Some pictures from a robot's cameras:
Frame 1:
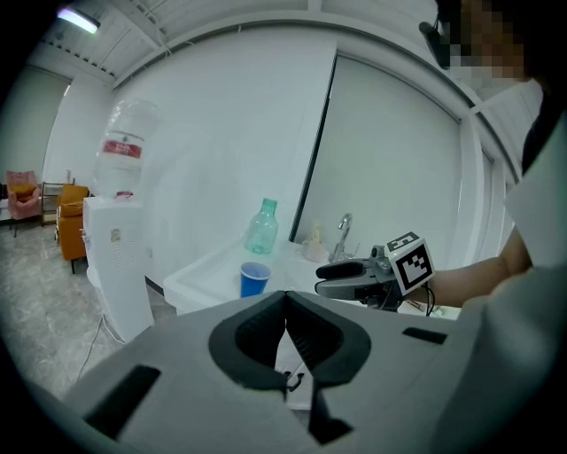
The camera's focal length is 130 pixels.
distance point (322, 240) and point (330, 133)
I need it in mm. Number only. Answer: 699
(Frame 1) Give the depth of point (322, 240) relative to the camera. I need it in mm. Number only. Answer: 645
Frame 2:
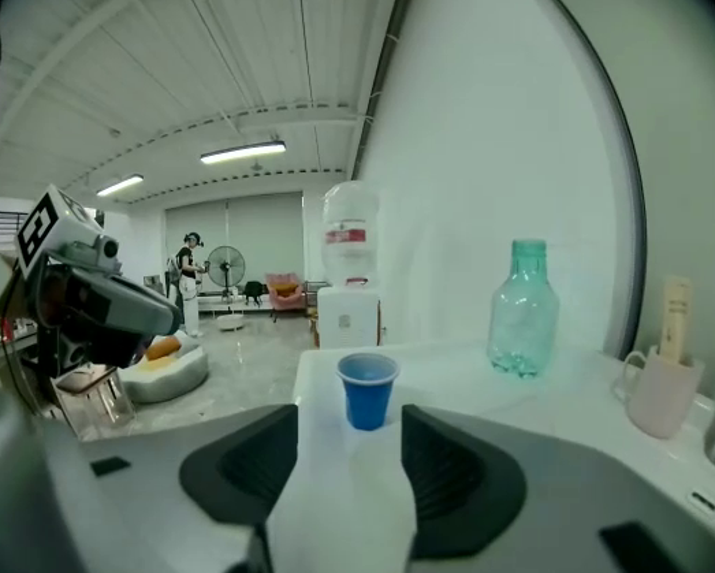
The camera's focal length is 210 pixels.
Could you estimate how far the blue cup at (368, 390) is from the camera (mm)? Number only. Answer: 201
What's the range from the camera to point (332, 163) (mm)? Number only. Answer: 3741
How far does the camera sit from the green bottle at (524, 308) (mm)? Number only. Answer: 306
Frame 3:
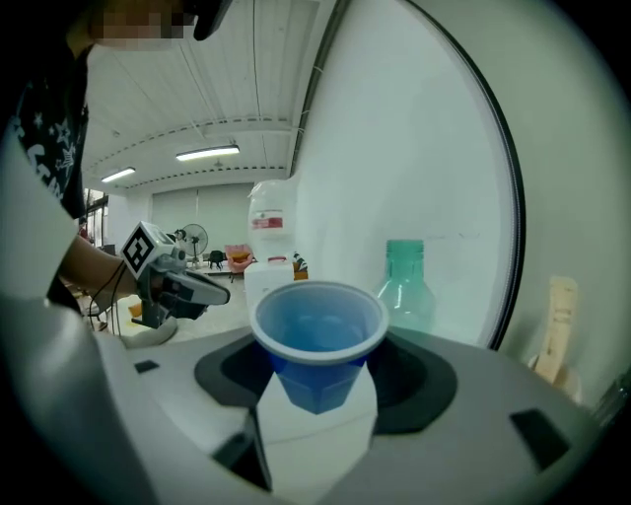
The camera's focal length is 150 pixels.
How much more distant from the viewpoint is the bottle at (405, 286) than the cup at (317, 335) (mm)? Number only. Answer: 105
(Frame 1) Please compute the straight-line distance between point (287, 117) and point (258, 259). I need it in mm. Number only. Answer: 765
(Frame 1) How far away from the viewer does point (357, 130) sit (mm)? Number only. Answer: 732
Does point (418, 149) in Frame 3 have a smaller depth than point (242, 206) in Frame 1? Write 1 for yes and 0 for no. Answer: 1
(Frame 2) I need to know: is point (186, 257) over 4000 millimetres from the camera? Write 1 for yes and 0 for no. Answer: 0
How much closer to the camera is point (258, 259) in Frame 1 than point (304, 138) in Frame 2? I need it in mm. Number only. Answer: 2313
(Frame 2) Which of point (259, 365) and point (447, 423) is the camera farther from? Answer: point (259, 365)
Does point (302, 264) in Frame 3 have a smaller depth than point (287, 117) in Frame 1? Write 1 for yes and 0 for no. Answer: 0
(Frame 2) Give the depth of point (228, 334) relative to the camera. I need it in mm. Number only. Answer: 2794
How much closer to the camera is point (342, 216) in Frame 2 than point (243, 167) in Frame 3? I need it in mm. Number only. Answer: 2613
